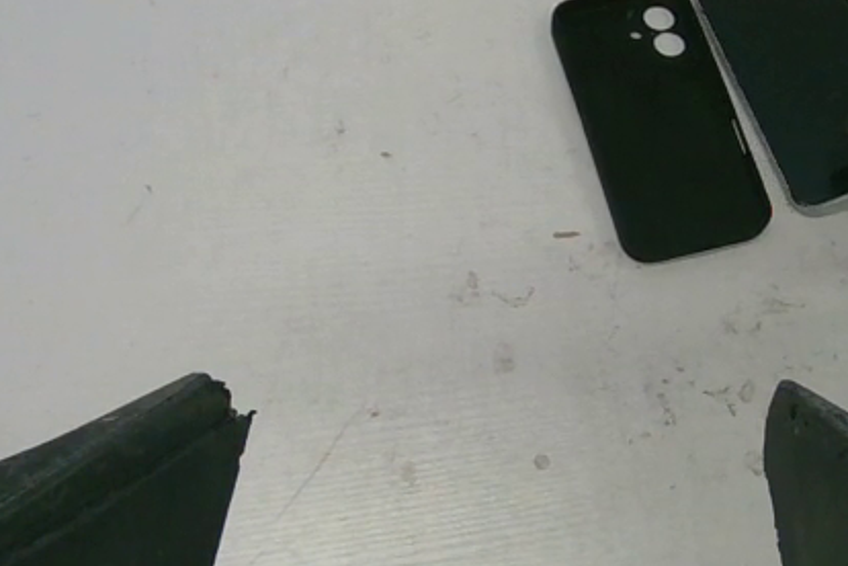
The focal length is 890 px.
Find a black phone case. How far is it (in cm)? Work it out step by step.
Pixel: (689, 201)
Opposite edges: (589, 142), (729, 96)
Size in the image = sqrt((729 - 589)^2 + (142 - 96)^2) = 147 px
Physical size ≈ 7.7 cm
Depth = focal length * physical size / size in the image = 890 * 7.7 / 147 = 46.6 cm
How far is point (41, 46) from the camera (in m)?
0.453
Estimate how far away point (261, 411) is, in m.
0.392
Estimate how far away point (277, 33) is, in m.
0.462
